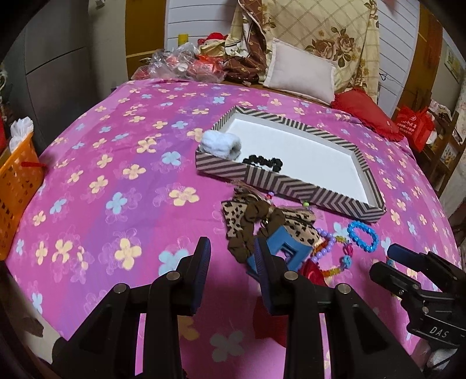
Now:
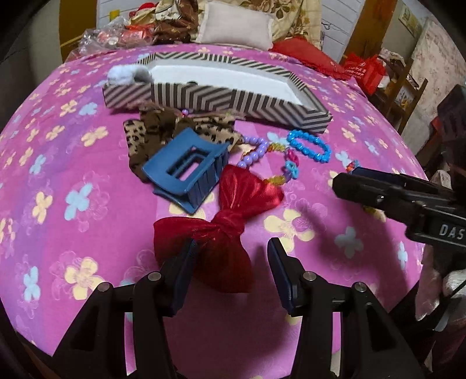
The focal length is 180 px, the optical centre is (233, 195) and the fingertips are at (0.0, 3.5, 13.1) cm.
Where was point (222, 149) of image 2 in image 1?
[308, 253]
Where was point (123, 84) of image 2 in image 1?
[219, 156]
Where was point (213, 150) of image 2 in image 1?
[300, 251]
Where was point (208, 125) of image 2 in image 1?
[295, 221]
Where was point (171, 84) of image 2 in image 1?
[266, 171]
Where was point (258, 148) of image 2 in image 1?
[328, 245]
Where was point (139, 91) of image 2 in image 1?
[234, 167]
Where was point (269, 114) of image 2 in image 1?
[338, 207]
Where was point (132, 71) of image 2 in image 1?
[228, 144]
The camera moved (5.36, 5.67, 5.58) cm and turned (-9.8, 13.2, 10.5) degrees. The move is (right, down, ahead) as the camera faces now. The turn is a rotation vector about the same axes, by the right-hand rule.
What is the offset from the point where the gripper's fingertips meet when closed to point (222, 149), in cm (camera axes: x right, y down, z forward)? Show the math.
Match in image 1: (308, 253)
Lens distortion: too large to triangulate
Depth ≈ 14.3 cm
Right of the camera ≈ -0.8 cm
Down from the camera ≈ -3.8 cm
From the fingertips = (right, down, depth) − fingertips = (-0.8, -3.8, 14.3) − (0.0, 3.5, 13.1) = (-0.8, -7.3, 1.2) cm
Is that point where the fingertips would close? no
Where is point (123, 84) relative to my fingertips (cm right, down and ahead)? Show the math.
Match in image 1: (219, 156)
Lens distortion: too large to triangulate
Depth ≈ 16.3 cm
Right of the camera ≈ -14.0 cm
Down from the camera ≈ -14.1 cm
From the fingertips = (right, down, depth) − fingertips = (-14.0, -14.1, 16.3) − (0.0, 3.5, 13.1) = (-14.0, -17.6, 3.2) cm
Is that point where the fingertips would close? no
